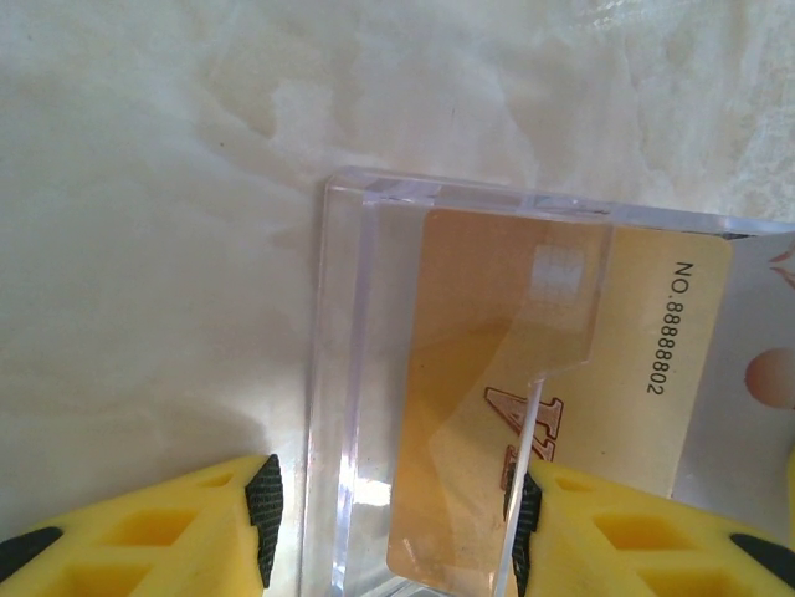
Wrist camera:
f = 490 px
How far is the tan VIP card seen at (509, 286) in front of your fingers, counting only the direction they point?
0.016 meters
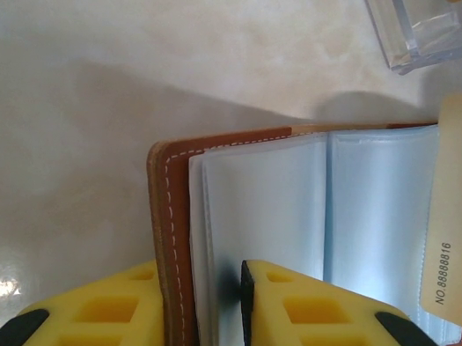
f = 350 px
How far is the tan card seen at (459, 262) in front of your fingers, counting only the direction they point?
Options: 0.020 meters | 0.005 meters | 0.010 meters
0.020 meters
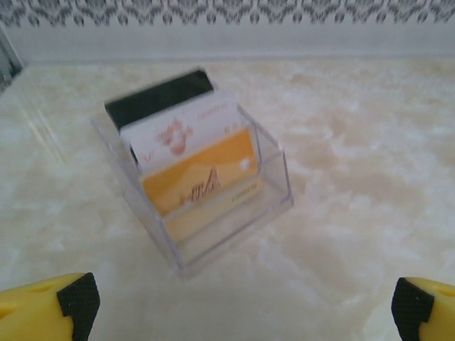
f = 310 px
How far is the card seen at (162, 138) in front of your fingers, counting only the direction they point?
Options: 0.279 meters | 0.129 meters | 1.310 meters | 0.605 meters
0.129 meters
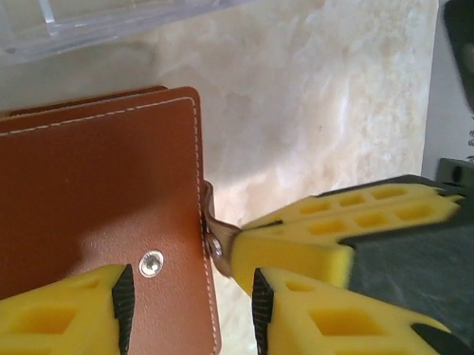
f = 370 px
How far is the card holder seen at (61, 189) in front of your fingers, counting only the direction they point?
0.011 meters
